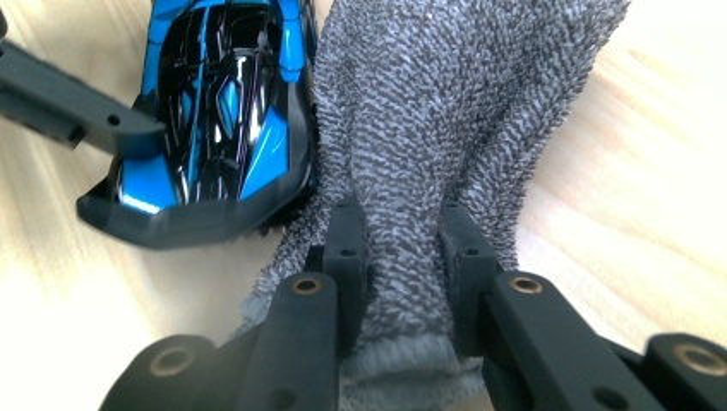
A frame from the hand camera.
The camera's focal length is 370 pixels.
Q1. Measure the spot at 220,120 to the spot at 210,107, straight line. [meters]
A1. ~0.006 m

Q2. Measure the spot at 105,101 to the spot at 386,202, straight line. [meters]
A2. ~0.077 m

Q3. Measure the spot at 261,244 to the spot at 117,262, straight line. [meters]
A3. ~0.055 m

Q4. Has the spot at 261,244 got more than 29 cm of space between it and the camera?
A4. No

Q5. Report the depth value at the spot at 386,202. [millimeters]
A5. ~80 mm

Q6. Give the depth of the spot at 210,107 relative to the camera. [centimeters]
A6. ~11.8 cm

